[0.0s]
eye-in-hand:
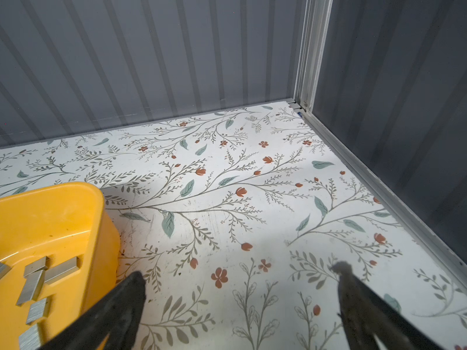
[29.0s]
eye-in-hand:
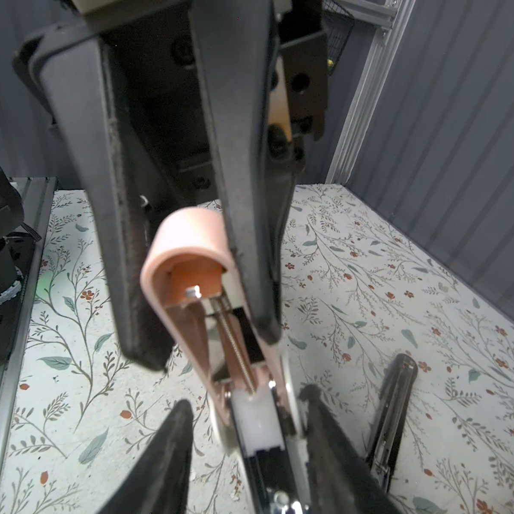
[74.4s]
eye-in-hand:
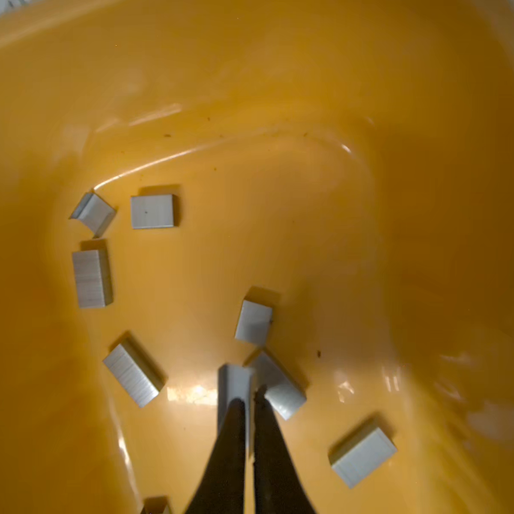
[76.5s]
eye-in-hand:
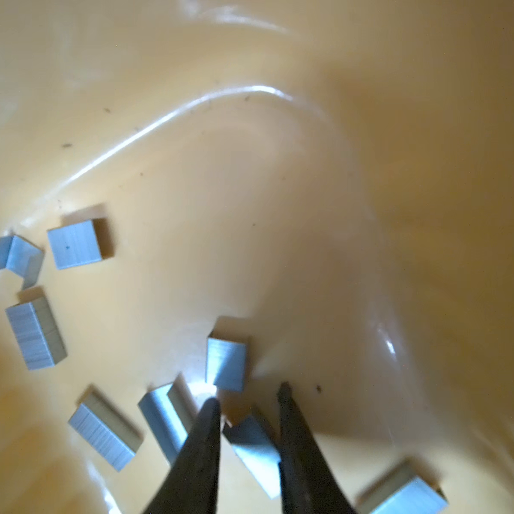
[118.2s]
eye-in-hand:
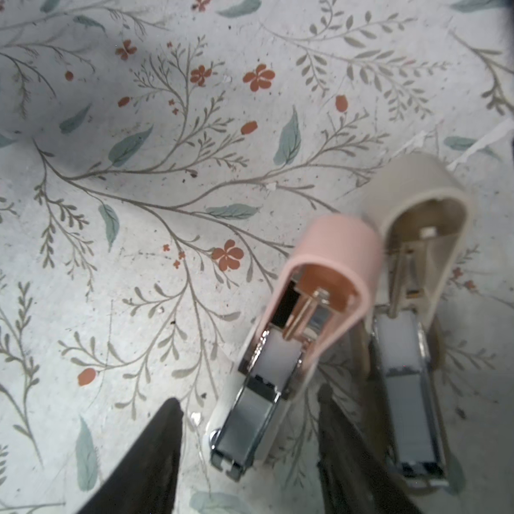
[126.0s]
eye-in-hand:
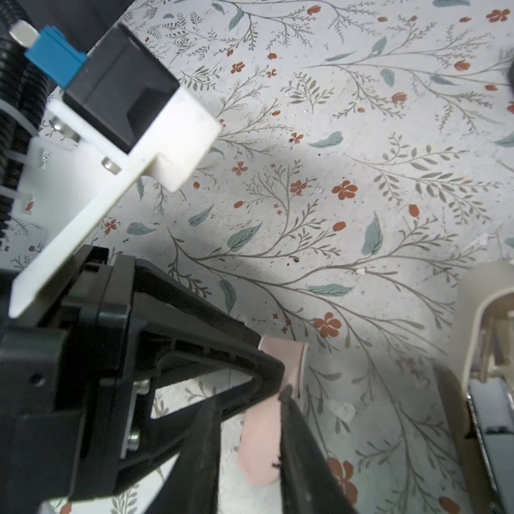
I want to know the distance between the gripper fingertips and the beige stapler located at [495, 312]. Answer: Roughly 96 mm.
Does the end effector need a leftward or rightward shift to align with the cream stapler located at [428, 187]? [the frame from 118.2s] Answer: Right.
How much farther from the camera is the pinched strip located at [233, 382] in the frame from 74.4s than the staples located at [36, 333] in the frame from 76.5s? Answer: 21 mm.
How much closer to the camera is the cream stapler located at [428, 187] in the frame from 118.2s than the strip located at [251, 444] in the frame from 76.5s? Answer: 28 mm.
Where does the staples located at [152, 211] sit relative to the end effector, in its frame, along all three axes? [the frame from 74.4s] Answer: 38 mm to the left, 48 mm up, 51 mm forward.
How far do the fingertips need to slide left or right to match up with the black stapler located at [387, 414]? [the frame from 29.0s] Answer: 148 mm to the right.
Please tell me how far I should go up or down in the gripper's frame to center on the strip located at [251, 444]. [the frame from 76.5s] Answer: 6 mm down.
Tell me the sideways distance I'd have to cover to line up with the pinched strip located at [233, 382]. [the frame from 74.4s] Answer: 6 mm to the left.
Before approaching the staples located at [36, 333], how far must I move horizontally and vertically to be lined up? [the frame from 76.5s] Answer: 75 mm to the left, 16 mm up.
